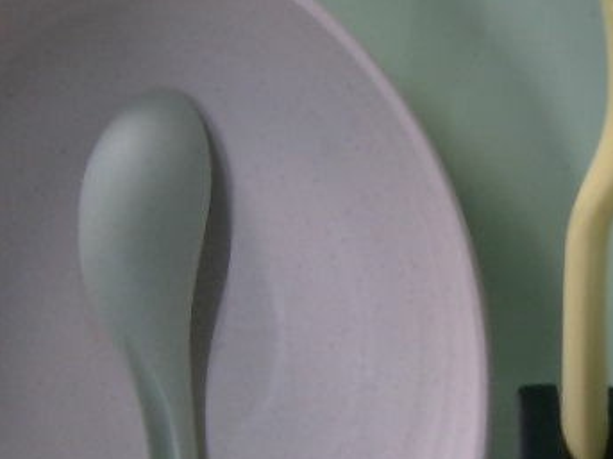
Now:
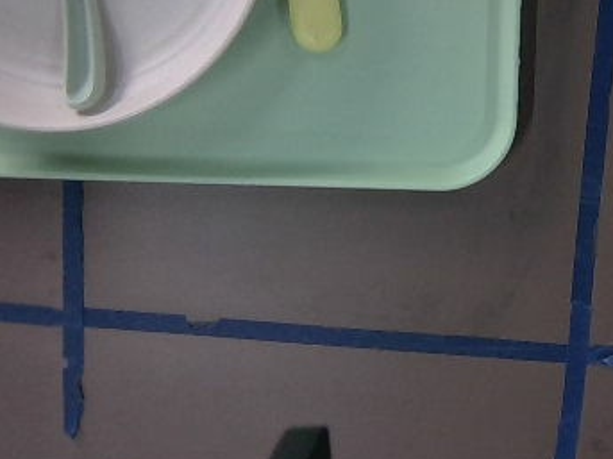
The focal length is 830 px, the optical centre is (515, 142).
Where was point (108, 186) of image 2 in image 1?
out of view
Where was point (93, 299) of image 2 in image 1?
out of view
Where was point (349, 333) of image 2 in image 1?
out of view
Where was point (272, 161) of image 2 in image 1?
out of view
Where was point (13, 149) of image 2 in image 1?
out of view
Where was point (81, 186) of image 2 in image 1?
out of view
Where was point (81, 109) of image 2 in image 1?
out of view
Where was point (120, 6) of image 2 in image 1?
out of view
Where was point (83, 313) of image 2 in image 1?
out of view
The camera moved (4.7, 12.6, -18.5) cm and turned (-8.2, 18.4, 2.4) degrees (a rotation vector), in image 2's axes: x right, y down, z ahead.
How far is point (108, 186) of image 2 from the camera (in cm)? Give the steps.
Match in image 1: out of view, so can't triangulate
Depth ≈ 38.6 cm
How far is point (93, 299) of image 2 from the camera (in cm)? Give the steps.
Match in image 1: out of view, so can't triangulate
Depth ≈ 39.4 cm
